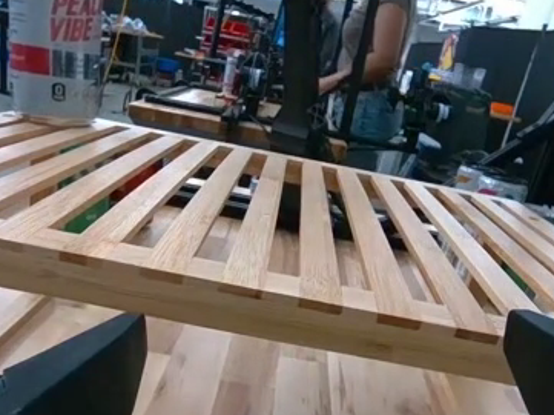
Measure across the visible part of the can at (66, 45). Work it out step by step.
Physical size ≈ 5.6 cm
Edges: (10, 45), (100, 46)
Size in the image = √((100 - 10)² + (46 - 45)²) = 90 px
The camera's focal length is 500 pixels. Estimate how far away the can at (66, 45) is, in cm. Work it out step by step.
Depth = focal length · physical size / size in the image = 500 · 5.6 / 90 = 31.1 cm
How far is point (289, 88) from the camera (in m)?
0.665
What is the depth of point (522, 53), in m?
4.316
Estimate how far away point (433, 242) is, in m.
0.255
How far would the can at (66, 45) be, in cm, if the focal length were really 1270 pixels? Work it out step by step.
Depth = focal length · physical size / size in the image = 1270 · 5.6 / 90 = 79.0 cm
